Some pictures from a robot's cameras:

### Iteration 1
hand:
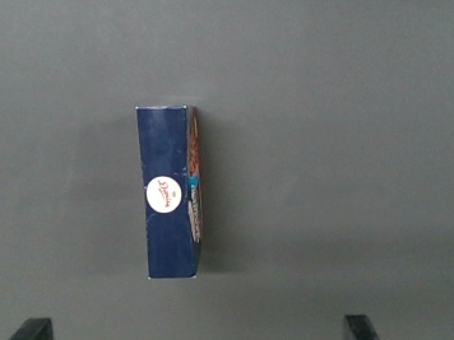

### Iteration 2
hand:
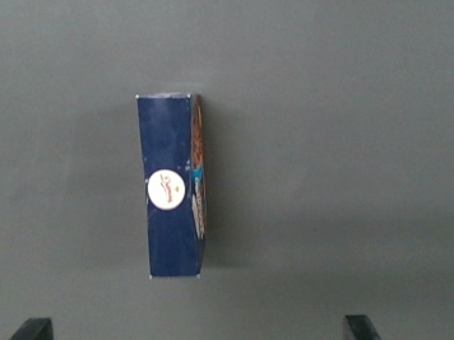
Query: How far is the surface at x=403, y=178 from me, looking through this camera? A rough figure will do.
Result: 52 cm or so.
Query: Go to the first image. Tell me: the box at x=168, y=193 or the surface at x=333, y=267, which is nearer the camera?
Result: The box at x=168, y=193 is closer.
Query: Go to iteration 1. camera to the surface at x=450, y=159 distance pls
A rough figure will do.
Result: Somewhere near 55 cm.
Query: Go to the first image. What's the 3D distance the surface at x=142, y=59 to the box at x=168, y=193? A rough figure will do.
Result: ~17 cm
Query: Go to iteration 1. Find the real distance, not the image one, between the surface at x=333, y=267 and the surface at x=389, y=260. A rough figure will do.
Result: It comes to 6 cm.
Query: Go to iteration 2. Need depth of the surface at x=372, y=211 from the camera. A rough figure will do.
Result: Roughly 52 cm.
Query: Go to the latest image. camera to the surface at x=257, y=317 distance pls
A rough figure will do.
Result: The surface at x=257, y=317 sits about 54 cm away.
